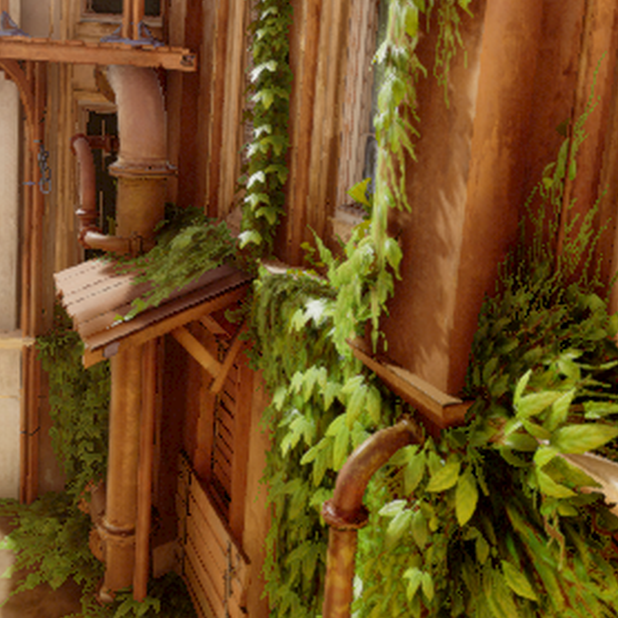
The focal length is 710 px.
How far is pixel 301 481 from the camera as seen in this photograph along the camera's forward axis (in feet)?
17.3

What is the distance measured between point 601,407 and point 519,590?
107 centimetres

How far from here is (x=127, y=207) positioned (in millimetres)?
7575

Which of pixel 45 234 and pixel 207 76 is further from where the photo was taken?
pixel 45 234

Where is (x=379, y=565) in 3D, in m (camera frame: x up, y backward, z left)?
(-1.40, -4.27, -0.39)

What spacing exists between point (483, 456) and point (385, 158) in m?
1.58

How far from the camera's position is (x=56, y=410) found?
10225mm

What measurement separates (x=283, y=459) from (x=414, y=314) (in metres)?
2.10

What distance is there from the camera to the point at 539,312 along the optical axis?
11.1ft

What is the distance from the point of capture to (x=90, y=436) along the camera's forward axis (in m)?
9.98

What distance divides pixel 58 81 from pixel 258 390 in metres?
5.41

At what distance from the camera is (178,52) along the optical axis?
745cm

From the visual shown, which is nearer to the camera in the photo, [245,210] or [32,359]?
[245,210]

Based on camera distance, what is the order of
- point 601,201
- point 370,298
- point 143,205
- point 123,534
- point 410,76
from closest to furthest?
1. point 601,201
2. point 410,76
3. point 370,298
4. point 143,205
5. point 123,534

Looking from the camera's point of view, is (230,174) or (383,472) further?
(230,174)

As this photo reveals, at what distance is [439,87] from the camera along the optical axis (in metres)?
3.52

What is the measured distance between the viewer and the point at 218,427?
841cm

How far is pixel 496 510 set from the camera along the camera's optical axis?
3737mm

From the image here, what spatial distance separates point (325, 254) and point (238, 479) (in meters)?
3.07

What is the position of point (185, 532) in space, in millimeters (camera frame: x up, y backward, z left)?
(-2544, -8901, 1456)

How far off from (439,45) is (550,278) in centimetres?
127

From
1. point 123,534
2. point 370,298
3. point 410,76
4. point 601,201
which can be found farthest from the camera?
point 123,534

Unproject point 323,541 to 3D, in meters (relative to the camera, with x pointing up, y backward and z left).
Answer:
(-1.56, -5.26, -0.10)
